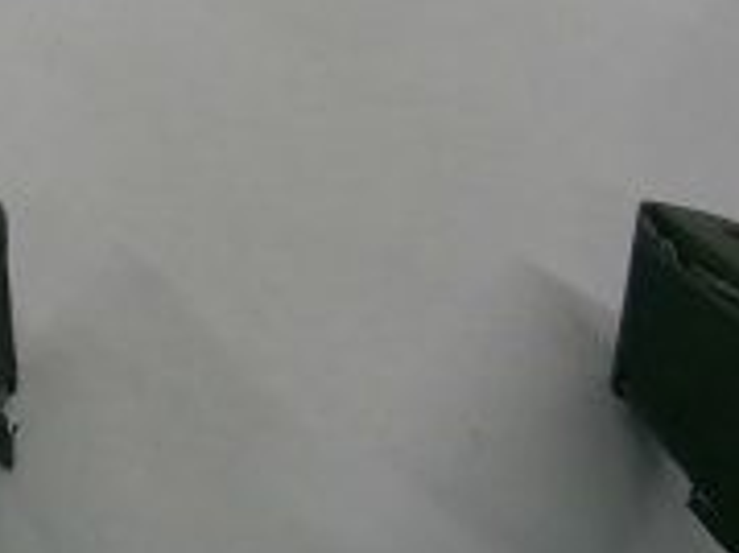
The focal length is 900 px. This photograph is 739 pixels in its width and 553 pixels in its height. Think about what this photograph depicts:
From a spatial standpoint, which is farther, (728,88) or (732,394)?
(728,88)

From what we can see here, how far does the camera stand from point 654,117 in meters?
0.133

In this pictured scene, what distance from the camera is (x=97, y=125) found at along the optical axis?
12.2 centimetres

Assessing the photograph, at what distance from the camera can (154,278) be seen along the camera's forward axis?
0.372 ft

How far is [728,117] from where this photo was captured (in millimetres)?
135

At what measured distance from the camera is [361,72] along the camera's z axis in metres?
0.130

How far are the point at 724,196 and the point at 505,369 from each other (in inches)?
1.62

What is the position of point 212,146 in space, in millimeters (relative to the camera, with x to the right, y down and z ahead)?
(-22, -18, 122)

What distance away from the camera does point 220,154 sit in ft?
0.401

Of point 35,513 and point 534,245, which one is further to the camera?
point 534,245

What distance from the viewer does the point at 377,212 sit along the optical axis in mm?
121

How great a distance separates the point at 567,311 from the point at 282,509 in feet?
0.143

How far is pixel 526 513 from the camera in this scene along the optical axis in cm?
10.7

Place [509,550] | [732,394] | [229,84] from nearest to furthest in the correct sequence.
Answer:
1. [732,394]
2. [509,550]
3. [229,84]

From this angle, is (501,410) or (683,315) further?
(501,410)

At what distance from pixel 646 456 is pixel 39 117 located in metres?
0.090

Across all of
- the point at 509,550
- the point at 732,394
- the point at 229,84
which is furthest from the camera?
the point at 229,84

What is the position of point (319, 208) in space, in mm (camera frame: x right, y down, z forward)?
(-7, -9, 120)

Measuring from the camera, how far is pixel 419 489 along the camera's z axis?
0.107 m

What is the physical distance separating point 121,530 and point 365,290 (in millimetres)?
41

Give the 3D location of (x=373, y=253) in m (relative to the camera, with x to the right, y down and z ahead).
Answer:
(0.000, -0.003, 0.118)

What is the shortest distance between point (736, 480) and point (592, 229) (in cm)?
5.0
